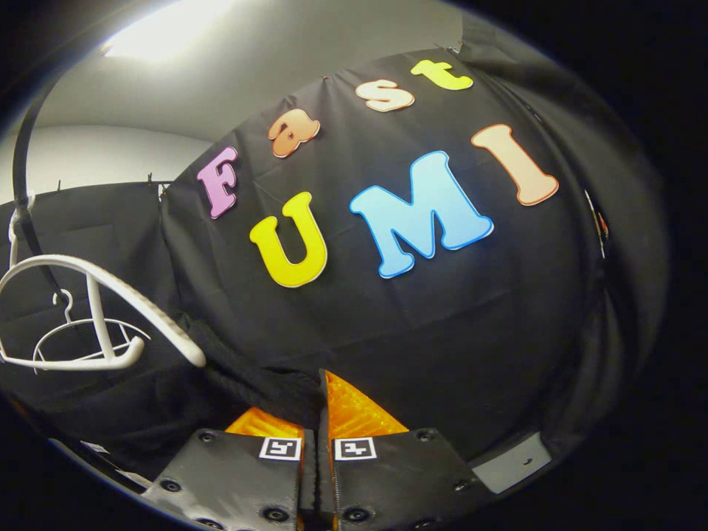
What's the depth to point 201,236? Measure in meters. 0.977 metres.
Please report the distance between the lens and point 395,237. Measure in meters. 0.653 metres.
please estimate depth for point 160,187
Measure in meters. 1.240 metres.
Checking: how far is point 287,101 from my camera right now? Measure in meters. 0.836 metres.
